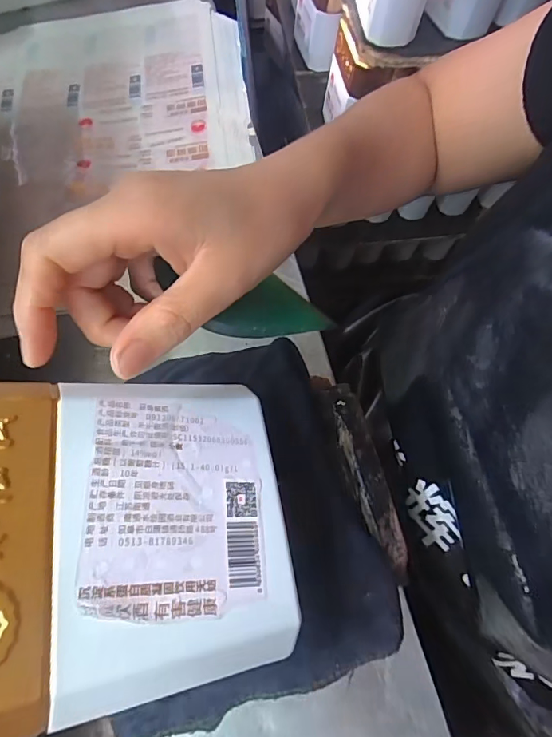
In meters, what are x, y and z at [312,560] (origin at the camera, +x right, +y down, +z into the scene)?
(0.016, 0.091, 0.234)

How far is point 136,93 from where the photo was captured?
0.483 m

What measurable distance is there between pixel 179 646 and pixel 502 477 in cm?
16.0

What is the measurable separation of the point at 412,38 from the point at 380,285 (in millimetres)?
256

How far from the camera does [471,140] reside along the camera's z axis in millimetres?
280

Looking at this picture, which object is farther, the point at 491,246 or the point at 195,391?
the point at 491,246

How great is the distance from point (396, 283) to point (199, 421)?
372 mm

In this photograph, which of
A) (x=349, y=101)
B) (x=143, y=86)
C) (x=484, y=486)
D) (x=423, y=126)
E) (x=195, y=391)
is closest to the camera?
(x=195, y=391)

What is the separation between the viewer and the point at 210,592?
0.581ft

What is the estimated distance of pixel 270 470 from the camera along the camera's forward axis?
208mm

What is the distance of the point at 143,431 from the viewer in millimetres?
185

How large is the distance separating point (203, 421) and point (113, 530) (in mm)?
56

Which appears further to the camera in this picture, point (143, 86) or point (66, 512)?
point (143, 86)

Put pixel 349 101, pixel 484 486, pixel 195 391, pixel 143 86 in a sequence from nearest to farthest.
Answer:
pixel 195 391
pixel 484 486
pixel 143 86
pixel 349 101

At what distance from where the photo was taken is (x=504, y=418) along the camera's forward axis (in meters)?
0.227

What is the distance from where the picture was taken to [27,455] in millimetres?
160

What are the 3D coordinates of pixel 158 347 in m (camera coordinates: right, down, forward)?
(-0.045, -0.009, 0.170)

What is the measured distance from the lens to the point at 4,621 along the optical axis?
5.56 inches

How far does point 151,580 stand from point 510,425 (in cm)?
17.1

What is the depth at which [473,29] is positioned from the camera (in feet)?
1.458

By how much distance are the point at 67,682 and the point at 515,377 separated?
21.3 cm

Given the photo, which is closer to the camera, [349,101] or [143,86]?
[143,86]

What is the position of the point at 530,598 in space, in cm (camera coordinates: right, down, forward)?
(10.8, 9.7, 21.8)
